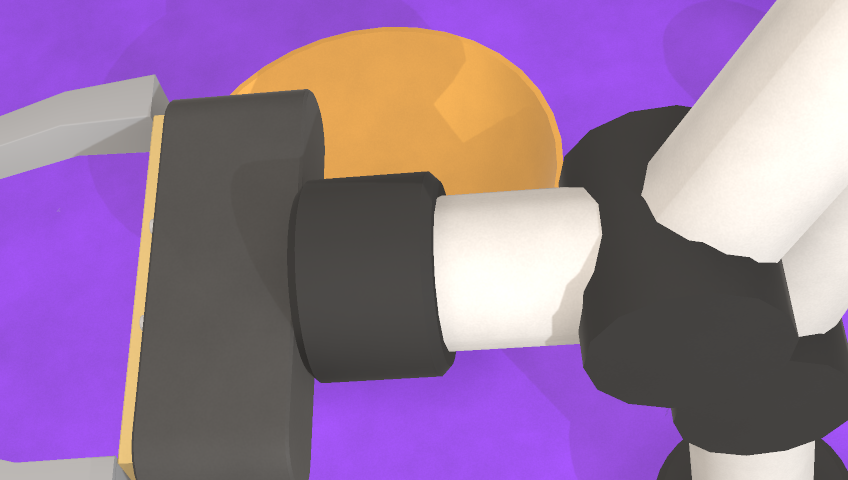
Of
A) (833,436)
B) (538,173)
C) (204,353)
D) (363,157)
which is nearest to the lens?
(204,353)

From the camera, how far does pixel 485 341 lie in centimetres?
53.5

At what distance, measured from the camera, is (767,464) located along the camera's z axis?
652 mm

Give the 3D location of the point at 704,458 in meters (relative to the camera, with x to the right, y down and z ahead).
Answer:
(0.106, 0.082, 0.667)

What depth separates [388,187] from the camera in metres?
0.533

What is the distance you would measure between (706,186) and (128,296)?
448 millimetres

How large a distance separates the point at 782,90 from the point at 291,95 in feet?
0.562

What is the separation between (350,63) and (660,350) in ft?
1.349

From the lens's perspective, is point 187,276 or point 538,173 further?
point 538,173

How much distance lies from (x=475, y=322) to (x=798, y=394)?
129 millimetres

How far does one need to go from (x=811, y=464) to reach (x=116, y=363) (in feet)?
1.141

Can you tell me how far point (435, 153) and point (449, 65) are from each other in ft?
0.148

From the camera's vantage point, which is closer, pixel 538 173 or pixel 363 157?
pixel 538 173

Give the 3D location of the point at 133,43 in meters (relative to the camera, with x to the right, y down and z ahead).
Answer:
(-0.160, -0.108, 0.978)

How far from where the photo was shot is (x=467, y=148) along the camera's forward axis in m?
0.884

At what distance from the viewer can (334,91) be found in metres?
0.897

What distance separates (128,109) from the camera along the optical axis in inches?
22.99

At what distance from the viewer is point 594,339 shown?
0.508 metres

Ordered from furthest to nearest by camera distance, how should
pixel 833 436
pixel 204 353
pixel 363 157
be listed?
pixel 363 157, pixel 833 436, pixel 204 353

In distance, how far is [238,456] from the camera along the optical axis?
0.513 metres

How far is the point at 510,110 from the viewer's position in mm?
865

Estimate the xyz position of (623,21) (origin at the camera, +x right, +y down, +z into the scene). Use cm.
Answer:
(10.5, -11.5, 92.9)
